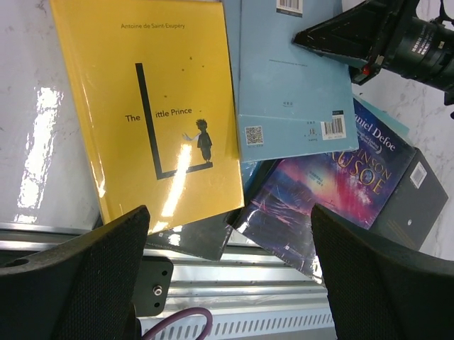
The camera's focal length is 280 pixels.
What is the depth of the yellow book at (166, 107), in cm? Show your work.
Actual size ≈ 14.8 cm
Endpoints: (79, 119), (232, 99)
Apparent size = √((232 − 79)² + (119 − 99)²) = 154 px
Distance = focal length × actual size ÷ apparent size = 280 × 14.8 ÷ 154 = 26.9 cm
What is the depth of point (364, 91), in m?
0.428
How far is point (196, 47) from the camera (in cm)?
26.8
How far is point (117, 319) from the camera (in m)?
0.104
